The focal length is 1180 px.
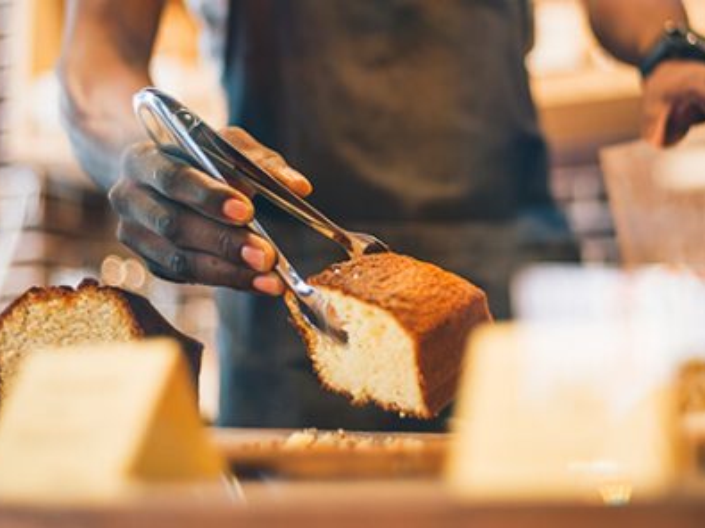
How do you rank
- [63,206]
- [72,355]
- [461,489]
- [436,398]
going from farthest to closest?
[63,206] → [436,398] → [72,355] → [461,489]

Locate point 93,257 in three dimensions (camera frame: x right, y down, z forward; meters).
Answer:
(-0.25, -0.01, 1.14)

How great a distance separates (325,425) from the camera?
3.48 feet

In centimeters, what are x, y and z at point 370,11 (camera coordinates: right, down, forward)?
(2, -23, 108)

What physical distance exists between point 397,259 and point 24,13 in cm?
47

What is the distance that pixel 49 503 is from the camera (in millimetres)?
647

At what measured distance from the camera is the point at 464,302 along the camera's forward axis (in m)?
0.98

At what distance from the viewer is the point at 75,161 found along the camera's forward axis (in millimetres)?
1179

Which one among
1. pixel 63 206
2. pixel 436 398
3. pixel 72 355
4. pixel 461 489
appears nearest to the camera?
pixel 461 489

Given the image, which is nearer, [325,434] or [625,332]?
[625,332]

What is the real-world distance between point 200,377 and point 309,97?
279mm

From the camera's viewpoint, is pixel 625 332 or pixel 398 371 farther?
pixel 398 371

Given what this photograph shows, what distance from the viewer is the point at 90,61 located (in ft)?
3.84

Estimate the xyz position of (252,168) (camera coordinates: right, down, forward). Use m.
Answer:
(-0.09, -0.08, 1.04)

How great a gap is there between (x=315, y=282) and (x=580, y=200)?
0.24m

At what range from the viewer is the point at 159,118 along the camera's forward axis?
3.58ft

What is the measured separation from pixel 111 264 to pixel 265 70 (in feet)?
0.77

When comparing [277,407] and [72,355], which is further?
[277,407]

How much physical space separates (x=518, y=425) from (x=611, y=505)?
0.25 ft

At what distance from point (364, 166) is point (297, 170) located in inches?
2.5

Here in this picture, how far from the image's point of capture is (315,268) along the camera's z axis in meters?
1.02

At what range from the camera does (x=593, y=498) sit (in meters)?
0.58

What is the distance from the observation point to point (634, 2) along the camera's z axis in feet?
3.67
